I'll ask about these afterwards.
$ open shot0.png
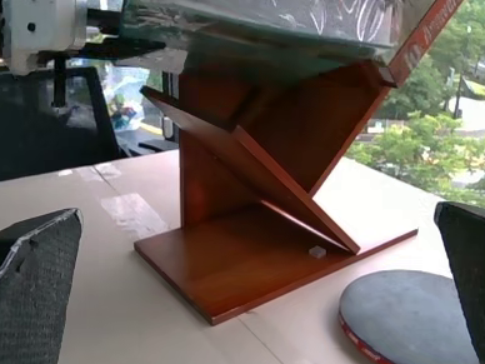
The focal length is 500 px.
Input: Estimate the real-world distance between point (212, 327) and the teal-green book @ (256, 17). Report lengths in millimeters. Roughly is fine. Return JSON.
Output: {"result_mm": 271}
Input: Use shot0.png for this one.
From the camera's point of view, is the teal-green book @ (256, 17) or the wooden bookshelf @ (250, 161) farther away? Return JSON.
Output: {"result": "wooden bookshelf"}
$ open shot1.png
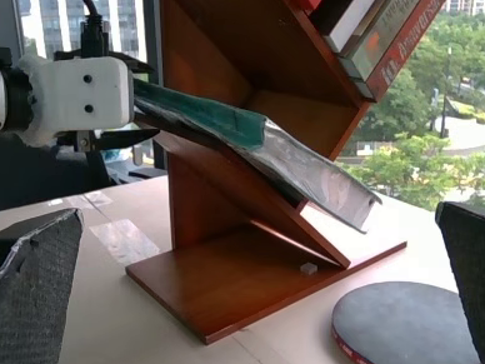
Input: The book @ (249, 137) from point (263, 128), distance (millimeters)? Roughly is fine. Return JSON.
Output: {"result_mm": 11}
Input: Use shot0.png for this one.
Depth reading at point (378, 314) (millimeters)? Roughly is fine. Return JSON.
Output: {"result_mm": 440}
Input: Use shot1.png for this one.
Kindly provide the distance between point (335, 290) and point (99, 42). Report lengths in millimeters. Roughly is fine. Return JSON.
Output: {"result_mm": 338}
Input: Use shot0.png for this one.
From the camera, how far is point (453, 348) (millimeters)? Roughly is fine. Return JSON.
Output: {"result_mm": 400}
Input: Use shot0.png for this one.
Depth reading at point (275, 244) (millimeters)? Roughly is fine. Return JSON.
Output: {"result_mm": 553}
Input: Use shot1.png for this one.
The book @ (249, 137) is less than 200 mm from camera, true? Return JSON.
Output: {"result": false}
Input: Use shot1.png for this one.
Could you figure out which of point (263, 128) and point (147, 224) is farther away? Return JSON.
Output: {"result": "point (147, 224)"}
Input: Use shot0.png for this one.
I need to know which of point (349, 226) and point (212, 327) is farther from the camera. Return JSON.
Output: {"result": "point (349, 226)"}
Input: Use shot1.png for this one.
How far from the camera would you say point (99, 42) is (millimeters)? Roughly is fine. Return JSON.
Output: {"result_mm": 338}
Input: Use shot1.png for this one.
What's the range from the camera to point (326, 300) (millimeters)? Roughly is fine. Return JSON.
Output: {"result_mm": 500}
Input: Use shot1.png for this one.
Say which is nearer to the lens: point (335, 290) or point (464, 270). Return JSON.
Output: {"result": "point (464, 270)"}
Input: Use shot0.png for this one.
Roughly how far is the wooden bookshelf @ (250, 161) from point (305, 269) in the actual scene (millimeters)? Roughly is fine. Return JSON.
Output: {"result_mm": 131}
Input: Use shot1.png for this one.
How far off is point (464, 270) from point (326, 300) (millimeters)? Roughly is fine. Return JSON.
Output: {"result_mm": 422}
